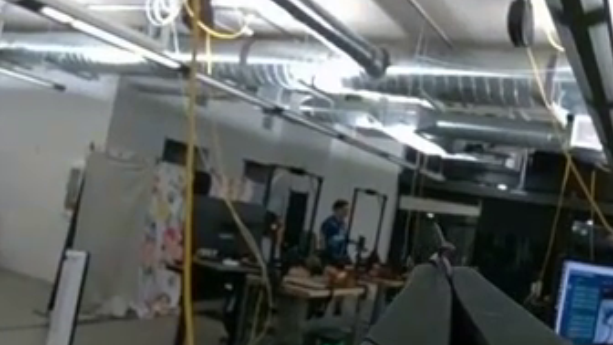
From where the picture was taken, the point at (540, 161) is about 5.28 metres away.
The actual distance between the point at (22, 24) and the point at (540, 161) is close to 5.07 metres.
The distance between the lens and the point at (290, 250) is 5.63 metres.
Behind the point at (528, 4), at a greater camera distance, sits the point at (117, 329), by 1.77 metres.
